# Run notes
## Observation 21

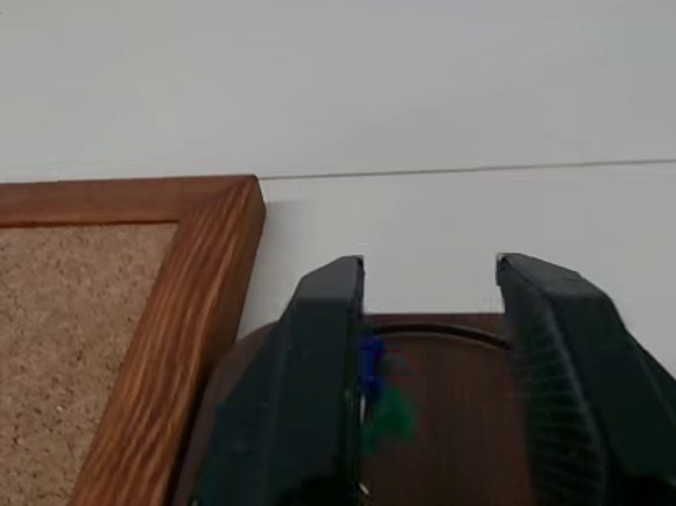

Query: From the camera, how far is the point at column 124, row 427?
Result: Approx. 14.1 centimeters.
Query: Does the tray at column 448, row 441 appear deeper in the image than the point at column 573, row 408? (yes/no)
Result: Yes.
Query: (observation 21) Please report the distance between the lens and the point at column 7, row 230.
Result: Approx. 19.6 centimeters.
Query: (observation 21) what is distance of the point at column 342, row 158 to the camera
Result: Approx. 21.9 centimeters.
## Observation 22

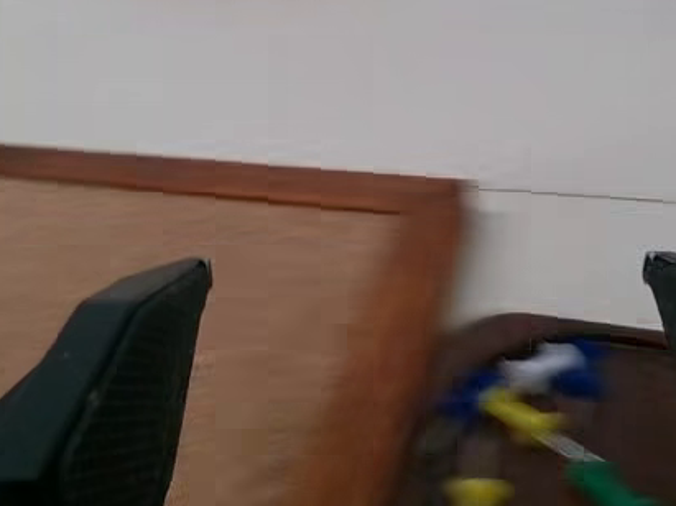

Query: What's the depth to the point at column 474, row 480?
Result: Approx. 13.5 centimeters.
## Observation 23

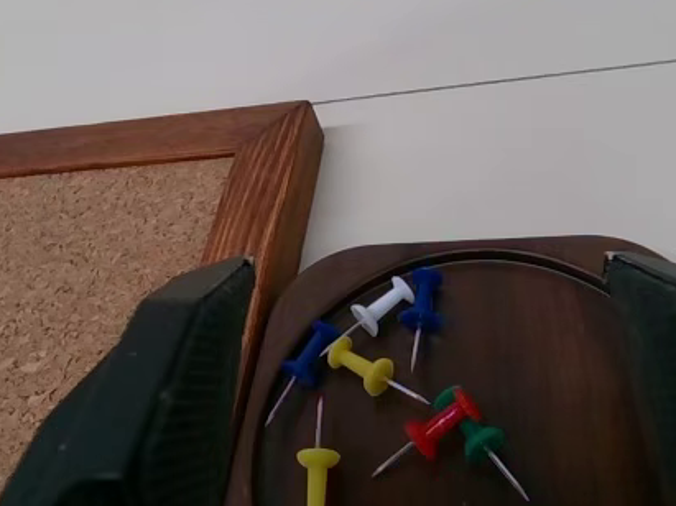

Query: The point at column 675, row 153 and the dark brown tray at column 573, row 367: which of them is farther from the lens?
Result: The point at column 675, row 153.
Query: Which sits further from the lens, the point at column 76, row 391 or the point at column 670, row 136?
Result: The point at column 670, row 136.
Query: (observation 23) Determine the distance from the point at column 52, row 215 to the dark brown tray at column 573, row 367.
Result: Approx. 15.1 centimeters.
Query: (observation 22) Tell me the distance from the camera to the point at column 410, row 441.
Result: Approx. 14.3 centimeters.
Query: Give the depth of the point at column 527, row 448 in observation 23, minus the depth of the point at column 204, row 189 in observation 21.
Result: -7.3 centimeters.
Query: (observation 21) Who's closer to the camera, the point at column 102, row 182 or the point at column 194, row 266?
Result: The point at column 194, row 266.
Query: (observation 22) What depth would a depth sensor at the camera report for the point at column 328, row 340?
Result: Approx. 16.8 centimeters.
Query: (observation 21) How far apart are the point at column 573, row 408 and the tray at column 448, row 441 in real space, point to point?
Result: Approx. 6.9 centimeters.
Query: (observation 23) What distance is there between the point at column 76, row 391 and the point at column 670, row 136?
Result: Approx. 15.8 centimeters.
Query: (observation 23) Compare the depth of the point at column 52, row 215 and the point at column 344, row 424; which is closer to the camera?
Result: The point at column 344, row 424.
